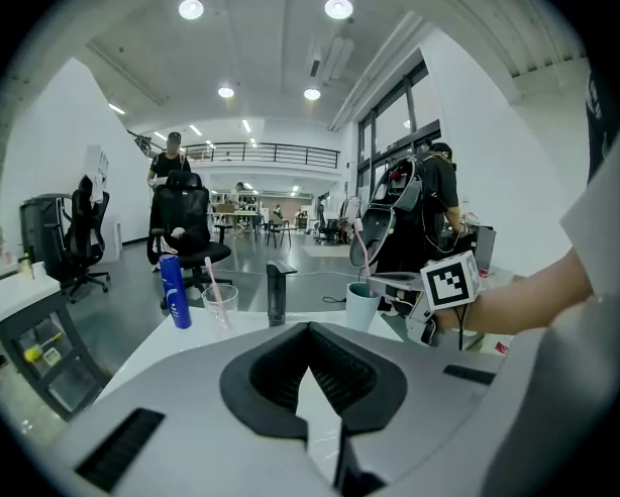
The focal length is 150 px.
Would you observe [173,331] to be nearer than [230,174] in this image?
Yes

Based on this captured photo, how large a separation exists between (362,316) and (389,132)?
15.939ft

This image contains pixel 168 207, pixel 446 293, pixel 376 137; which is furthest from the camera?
pixel 376 137

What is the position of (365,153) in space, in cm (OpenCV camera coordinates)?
(189.9, -326.8, 459.3)

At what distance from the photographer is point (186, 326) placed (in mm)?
297

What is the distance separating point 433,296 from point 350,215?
4.528 meters

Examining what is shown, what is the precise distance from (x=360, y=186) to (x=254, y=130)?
492.1cm

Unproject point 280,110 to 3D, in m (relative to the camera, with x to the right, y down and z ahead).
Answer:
(-1.138, -5.418, 4.720)

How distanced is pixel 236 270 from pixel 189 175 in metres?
1.286

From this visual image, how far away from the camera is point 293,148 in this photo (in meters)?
5.527

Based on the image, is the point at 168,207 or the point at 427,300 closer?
the point at 427,300

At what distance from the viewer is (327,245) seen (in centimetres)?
428.9

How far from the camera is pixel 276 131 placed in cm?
531.9

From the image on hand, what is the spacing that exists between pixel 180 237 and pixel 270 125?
6.598 metres

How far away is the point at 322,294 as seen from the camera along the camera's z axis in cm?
161.6

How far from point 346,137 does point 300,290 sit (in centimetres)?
599.0

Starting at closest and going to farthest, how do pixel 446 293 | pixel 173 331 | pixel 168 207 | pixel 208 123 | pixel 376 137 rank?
pixel 446 293 → pixel 173 331 → pixel 168 207 → pixel 376 137 → pixel 208 123

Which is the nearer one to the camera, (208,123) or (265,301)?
(265,301)

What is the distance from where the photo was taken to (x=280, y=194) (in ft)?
22.478

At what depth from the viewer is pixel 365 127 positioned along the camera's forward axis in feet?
14.438

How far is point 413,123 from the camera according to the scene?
238.3 centimetres

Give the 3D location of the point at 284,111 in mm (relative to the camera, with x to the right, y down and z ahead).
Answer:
(-986, -5409, 4783)

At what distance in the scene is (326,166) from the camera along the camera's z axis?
19.091ft
